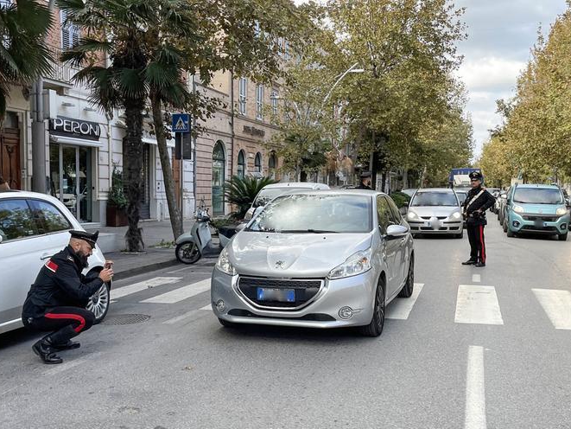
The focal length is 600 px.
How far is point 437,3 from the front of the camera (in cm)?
3176

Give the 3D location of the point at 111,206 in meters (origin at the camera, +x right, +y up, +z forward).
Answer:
(-6.38, 0.30, 21.94)

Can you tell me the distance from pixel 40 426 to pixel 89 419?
0.31 meters

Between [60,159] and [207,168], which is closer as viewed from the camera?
[60,159]

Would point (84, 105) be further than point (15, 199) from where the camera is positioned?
Yes

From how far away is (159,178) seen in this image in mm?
26449

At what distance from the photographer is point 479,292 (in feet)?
29.5

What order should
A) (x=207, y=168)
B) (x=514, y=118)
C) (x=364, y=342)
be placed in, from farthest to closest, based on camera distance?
(x=514, y=118)
(x=207, y=168)
(x=364, y=342)

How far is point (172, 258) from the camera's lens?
13.1m

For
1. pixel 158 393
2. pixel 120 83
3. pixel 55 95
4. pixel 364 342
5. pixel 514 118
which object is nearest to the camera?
pixel 158 393

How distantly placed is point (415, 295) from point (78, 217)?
51.1 feet

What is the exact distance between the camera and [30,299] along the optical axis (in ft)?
17.3

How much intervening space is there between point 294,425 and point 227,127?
95.6 feet

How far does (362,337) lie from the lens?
6.15 metres

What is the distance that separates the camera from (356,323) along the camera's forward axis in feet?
18.9

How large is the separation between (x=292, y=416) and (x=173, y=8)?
1009 cm

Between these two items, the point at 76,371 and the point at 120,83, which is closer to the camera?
the point at 76,371

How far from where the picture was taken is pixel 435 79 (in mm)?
34307

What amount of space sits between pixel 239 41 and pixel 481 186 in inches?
257

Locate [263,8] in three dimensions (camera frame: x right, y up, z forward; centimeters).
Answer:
(-49, 466, 1353)

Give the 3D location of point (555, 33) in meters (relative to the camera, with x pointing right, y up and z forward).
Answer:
(17.87, 12.00, 39.77)

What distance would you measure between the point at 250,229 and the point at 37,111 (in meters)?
7.29

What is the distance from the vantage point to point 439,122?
37.4 metres
